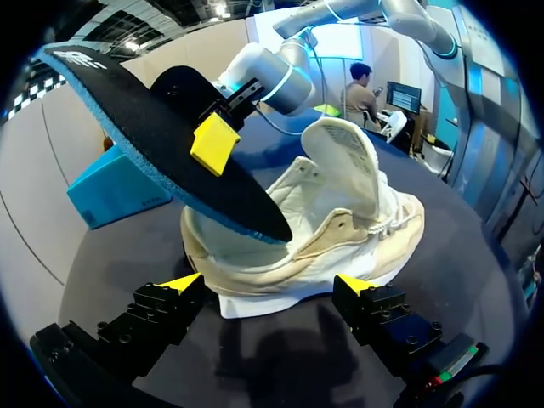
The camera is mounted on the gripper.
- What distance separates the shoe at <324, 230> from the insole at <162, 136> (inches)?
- 4 in or so.
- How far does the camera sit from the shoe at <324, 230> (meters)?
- 0.11 m from the camera.
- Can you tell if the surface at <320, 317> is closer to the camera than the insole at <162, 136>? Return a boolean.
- False
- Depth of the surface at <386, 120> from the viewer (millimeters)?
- Close to 1577 mm.
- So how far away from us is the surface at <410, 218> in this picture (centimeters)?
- Estimated at 15 cm.
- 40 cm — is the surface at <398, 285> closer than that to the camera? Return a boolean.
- True
